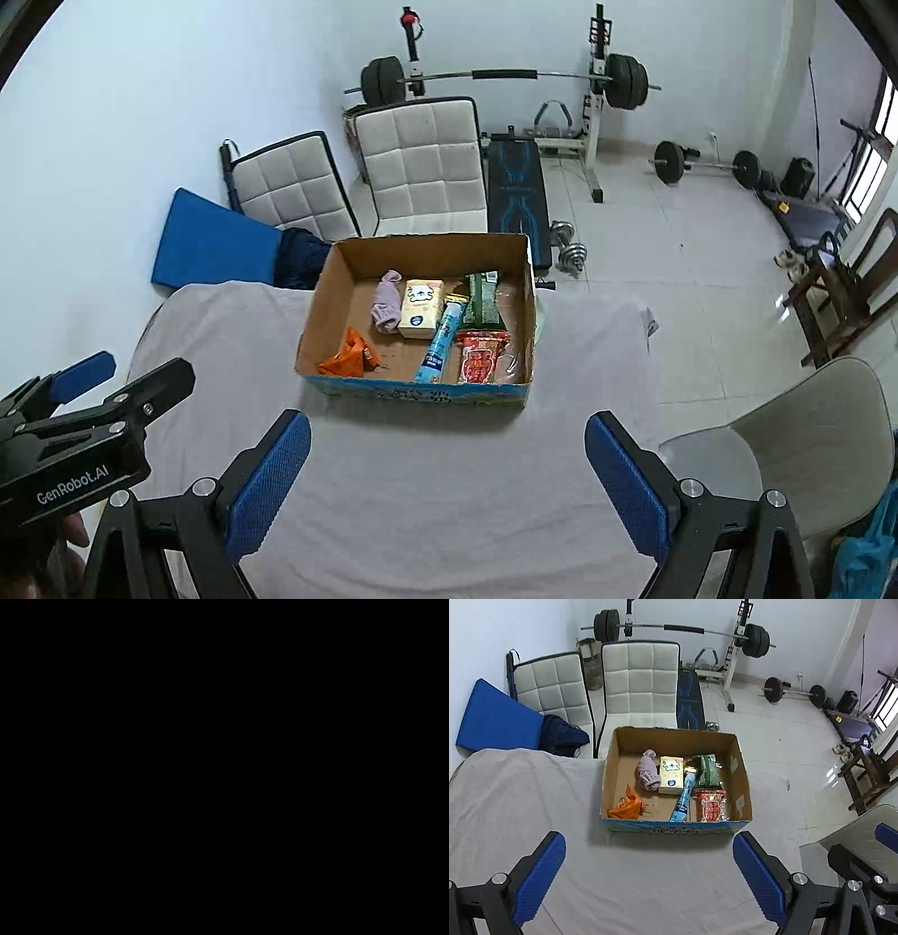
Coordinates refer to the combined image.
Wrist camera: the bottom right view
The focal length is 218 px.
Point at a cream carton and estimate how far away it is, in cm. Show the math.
Location: (671, 774)
Edge pixels: (670, 795), (672, 756)
Size in pixels = √((672 − 670)² + (795 − 756)²) = 39 px
True size ≈ 10.4 cm
Distance = focal length × true size / size in pixels = 218 × 10.4 / 39 = 58.1 cm
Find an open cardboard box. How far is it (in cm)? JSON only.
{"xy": [739, 774], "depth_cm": 52.8}
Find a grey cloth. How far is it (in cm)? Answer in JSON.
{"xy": [611, 884], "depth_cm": 44.2}
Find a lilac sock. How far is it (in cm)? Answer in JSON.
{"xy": [648, 771], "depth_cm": 56.1}
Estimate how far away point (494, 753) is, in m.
0.617
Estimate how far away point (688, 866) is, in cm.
47.0
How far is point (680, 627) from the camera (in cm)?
150.1
